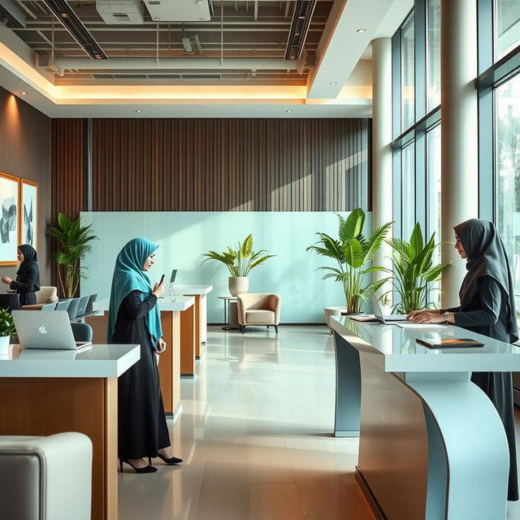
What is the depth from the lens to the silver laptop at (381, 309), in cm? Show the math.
Edges: (371, 295), (405, 321)
Physical size across the view ≈ 27.0 cm
Apparent size = √((405 − 371)² + (321 − 295)²) = 43 px
Focal length ≈ 650 px
Distance from the camera = focal length × physical size ÷ apparent size = 650 × 27.0 ÷ 43 = 408.1 cm
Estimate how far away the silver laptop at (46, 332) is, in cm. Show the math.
Edges: (18, 341), (90, 341)
Physical size across the view ≈ 35.3 cm
Apparent size = 90 − 18 = 72 px
Distance from the camera = focal length × physical size ÷ apparent size = 650 × 35.3 ÷ 72 = 318.7 cm
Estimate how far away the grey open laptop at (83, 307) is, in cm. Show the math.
Edges: (85, 295), (80, 317)
Physical size across the view ≈ 32.8 cm
Apparent size = √((85 − 80)² + (317 − 295)²) = 23 px
Distance from the camera = focal length × physical size ÷ apparent size = 650 × 32.8 ÷ 23 = 927.0 cm
